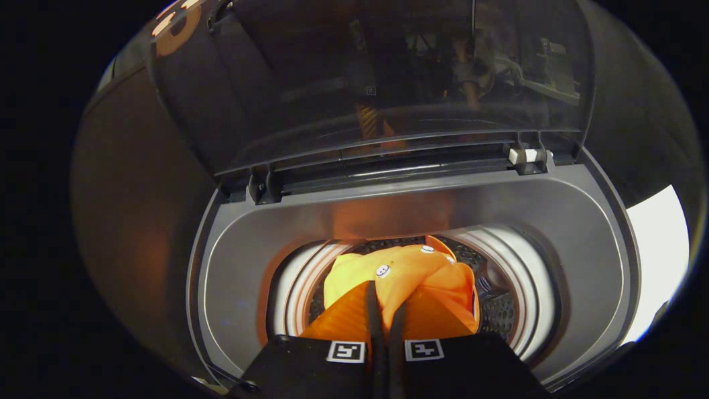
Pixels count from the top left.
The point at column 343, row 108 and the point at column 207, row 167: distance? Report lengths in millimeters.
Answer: ~183 mm
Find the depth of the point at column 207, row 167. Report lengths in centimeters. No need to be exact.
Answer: ~21 cm
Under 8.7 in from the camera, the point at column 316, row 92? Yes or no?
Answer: Yes
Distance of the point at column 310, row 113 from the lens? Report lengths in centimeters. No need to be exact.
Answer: ~16 cm
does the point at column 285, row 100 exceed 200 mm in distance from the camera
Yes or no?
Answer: No
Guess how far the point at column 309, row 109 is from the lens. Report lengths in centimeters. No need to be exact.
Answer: ~16 cm
